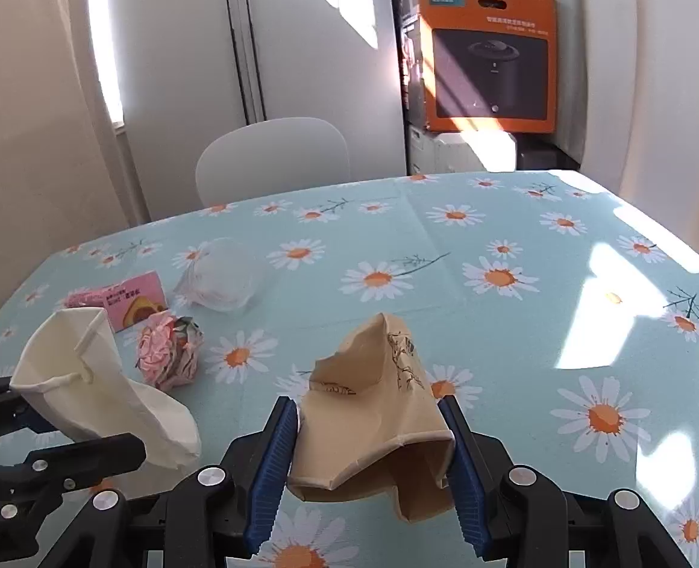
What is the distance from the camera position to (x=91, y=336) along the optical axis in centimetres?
12.9

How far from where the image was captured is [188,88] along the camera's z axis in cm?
105.3

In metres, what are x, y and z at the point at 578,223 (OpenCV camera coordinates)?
(0.269, -0.077, 0.374)

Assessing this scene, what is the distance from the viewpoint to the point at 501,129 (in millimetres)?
975

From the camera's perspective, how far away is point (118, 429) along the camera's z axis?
0.433 ft

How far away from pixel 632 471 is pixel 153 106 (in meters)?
1.451

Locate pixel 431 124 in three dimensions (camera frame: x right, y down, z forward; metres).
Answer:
(0.226, -0.454, 0.961)

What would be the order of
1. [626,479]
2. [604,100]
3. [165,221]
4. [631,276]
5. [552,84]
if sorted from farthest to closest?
[552,84] > [604,100] > [165,221] > [631,276] > [626,479]

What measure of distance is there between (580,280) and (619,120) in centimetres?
78.9

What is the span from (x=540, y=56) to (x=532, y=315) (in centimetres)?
101.2

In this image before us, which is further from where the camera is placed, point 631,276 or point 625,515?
point 631,276

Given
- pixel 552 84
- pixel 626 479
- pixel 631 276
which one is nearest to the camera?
pixel 626 479

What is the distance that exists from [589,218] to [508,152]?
27.67 inches

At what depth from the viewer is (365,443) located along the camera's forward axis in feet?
0.334

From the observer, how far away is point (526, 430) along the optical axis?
174mm

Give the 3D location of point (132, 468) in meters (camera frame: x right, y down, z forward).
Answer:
(-0.094, 0.076, 0.124)

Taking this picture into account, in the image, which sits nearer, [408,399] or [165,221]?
[408,399]

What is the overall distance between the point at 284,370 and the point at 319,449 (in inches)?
5.35

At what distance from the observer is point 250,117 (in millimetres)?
1137

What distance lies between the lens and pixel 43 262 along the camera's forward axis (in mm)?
518

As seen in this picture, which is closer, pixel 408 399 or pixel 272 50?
pixel 408 399

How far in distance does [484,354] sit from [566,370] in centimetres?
5.7

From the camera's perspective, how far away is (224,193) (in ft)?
2.918
